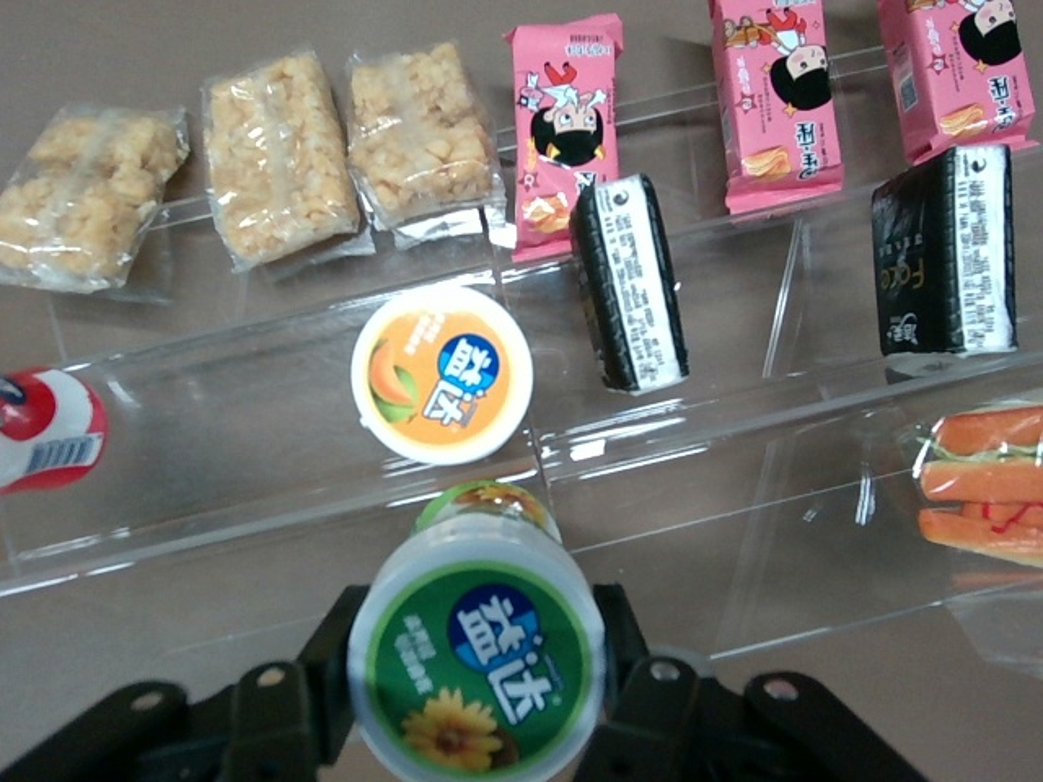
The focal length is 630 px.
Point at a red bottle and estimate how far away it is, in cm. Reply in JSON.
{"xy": [43, 432], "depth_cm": 22.7}
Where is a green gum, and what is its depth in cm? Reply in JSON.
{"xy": [476, 658], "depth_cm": 12.2}
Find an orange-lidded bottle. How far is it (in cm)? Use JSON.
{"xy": [442, 377], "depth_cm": 18.7}
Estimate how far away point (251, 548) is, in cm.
35.6
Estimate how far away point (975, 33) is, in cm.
29.6
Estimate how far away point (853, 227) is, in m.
0.36
